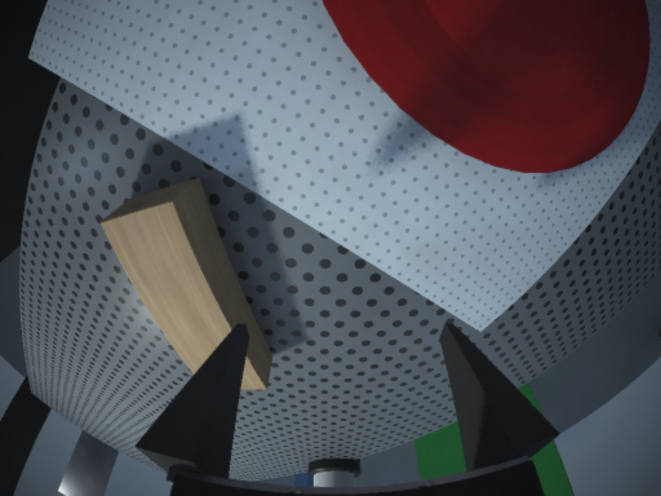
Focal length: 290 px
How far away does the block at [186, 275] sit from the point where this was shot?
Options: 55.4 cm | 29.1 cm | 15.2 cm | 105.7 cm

15.2 cm

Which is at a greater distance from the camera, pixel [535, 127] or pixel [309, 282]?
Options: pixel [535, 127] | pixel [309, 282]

pixel [309, 282]

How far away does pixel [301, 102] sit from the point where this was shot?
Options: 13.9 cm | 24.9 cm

13.9 cm

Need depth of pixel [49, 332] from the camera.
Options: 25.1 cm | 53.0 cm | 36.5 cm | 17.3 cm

25.1 cm

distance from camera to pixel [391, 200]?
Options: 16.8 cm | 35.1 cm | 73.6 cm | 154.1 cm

16.8 cm

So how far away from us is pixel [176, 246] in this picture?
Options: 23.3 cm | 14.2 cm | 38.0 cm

14.2 cm

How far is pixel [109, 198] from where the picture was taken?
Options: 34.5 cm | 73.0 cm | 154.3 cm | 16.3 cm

16.3 cm

